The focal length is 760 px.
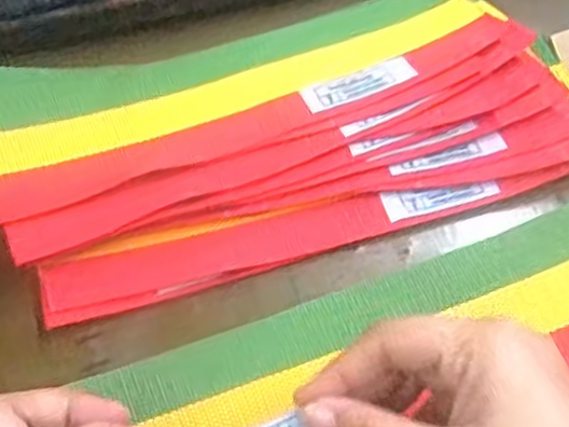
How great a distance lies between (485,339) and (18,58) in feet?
1.005

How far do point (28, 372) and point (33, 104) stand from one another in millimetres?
142

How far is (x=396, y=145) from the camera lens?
1.296ft

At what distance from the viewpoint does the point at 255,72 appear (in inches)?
16.52

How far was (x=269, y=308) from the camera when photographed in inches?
14.58

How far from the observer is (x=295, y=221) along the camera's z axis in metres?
0.380

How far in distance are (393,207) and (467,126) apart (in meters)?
0.059

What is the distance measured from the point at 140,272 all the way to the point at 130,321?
0.024 metres

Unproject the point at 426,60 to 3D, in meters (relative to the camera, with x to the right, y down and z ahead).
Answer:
(0.074, -0.081, 0.406)

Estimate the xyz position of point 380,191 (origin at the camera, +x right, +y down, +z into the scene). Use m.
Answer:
(0.048, -0.011, 0.390)

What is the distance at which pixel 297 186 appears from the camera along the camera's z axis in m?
0.383

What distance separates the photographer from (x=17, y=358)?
1.172ft

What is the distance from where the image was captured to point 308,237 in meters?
0.377

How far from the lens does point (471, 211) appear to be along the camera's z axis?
390 millimetres

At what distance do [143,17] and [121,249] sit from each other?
0.149 metres

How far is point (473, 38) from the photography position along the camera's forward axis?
1.343 feet

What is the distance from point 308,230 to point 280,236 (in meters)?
0.014

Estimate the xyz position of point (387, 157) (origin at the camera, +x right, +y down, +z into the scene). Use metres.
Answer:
(0.052, -0.028, 0.393)
